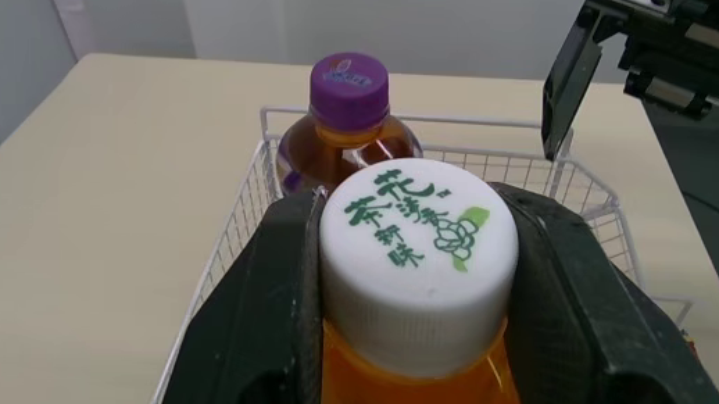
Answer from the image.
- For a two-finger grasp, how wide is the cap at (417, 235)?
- 1.1 inches
